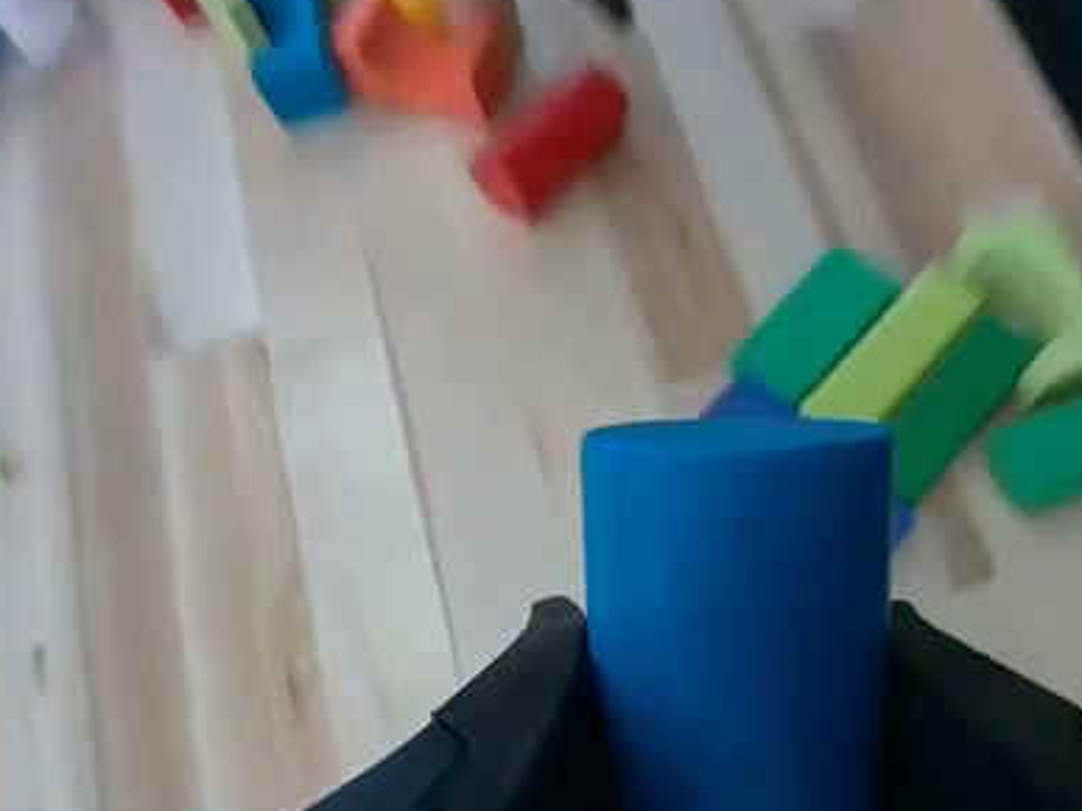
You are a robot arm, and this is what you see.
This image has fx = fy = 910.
Estimate the camera's range to the blue cylinder near 733,507. Use inches. A rough figure will do. -> 3
How wide must the gripper open to fit around the green block near 814,325 in inches? A rough figure will do. -> 1
Kindly provide the distance between the blue cylinder near 733,507 and the green block near 814,325. Use inches. A rough figure will do. -> 10
